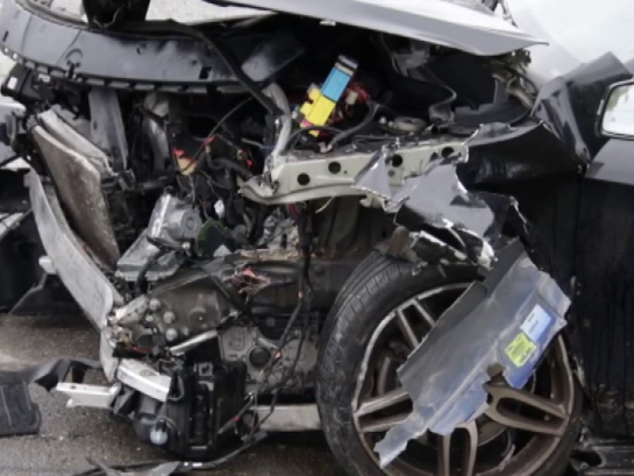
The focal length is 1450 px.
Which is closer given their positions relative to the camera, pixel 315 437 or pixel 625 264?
pixel 625 264

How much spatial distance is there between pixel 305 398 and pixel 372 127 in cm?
84

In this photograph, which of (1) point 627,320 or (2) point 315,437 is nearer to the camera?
(1) point 627,320

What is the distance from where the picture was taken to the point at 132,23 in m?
4.25

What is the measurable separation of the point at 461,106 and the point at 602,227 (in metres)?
0.60

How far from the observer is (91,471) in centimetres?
420

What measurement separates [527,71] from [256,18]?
0.80 metres

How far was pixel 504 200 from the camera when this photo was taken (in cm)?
362

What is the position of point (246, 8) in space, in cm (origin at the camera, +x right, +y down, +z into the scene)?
(-20, -63, 399)

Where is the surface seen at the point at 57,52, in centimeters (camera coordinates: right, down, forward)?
(-78, -55, 430)

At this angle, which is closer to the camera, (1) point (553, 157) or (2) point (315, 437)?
(1) point (553, 157)

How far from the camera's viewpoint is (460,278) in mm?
3863

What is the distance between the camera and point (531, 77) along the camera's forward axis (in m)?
3.99

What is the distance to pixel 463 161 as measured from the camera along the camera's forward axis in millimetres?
3632

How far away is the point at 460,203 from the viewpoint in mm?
3576

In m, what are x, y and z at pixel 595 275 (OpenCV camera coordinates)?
(0.71, 0.10, 3.73)

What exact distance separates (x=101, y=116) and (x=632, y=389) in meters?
1.74

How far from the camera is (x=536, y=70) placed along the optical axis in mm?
4036

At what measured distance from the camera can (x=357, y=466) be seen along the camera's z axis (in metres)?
3.96

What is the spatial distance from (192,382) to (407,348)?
62 cm

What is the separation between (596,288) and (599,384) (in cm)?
28
